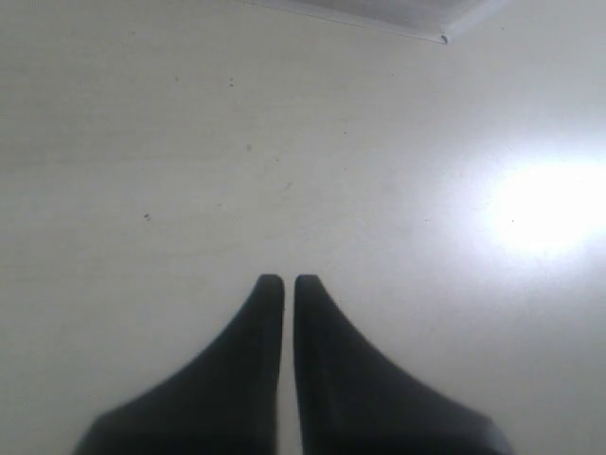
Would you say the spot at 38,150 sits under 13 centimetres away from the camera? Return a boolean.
False
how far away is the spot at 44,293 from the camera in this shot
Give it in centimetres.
The spot at 44,293 sits about 15.6 centimetres away.
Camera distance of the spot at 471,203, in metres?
0.335 metres from the camera.
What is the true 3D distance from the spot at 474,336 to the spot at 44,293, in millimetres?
Roughly 236 millimetres in a straight line.
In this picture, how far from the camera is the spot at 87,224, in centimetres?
17.2 centimetres, roughly.
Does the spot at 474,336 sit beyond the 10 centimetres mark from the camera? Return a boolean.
True
